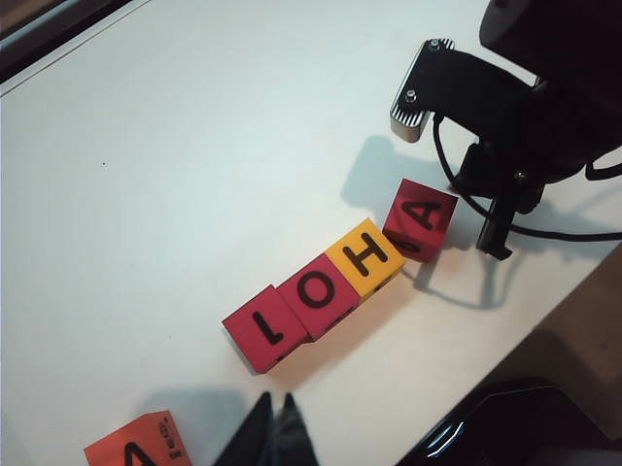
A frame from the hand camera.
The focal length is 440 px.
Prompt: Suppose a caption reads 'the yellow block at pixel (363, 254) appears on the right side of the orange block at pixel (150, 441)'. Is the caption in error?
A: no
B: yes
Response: A

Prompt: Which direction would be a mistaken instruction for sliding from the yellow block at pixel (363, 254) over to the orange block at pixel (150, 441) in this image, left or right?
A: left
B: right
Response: B

